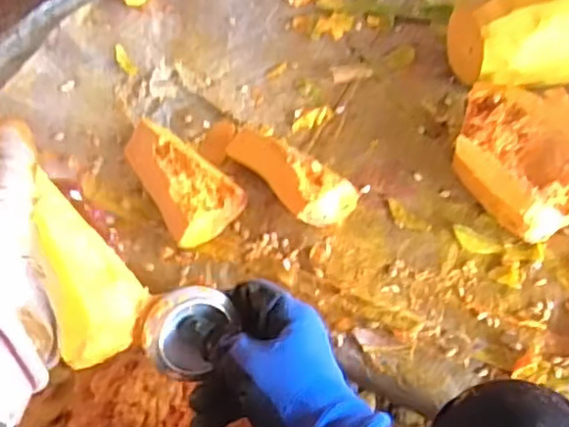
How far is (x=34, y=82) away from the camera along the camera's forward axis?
771 millimetres

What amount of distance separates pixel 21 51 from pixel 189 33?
19.8 centimetres

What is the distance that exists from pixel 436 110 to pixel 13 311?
1.729ft

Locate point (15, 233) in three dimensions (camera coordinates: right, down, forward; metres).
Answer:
(-0.140, 0.011, 0.350)

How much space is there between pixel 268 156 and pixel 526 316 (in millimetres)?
299

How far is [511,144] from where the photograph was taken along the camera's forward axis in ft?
2.124

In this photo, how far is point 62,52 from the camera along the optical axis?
31.40 inches

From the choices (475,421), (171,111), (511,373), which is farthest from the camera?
(171,111)

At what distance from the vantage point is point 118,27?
2.708ft

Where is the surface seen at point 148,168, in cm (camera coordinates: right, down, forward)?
(-13.6, -4.4, 66.7)

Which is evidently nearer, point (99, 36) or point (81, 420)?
point (81, 420)

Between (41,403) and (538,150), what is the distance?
0.576 meters

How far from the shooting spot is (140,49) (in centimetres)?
80.0

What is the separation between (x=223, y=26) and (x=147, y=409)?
0.477 m

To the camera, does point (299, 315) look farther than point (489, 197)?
No

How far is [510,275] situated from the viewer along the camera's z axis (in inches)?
23.81

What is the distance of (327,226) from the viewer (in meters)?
0.635

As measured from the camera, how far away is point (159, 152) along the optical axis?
665 millimetres

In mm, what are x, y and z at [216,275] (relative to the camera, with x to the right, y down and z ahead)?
(-64, 61, 623)

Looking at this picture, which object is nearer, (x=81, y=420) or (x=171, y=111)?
(x=81, y=420)

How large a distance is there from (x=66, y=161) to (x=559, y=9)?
538 mm

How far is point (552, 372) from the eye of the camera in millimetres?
540

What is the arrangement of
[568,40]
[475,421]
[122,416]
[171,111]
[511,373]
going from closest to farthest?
[475,421], [511,373], [122,416], [568,40], [171,111]
